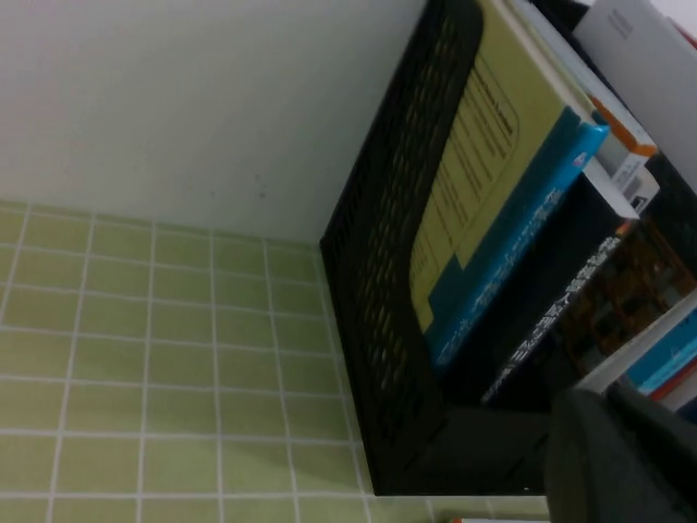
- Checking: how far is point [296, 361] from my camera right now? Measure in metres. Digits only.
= 0.526
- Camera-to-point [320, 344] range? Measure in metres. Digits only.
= 0.549
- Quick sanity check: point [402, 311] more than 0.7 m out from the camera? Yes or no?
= No.
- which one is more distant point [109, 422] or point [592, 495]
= point [109, 422]
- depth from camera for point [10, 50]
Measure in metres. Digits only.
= 0.464
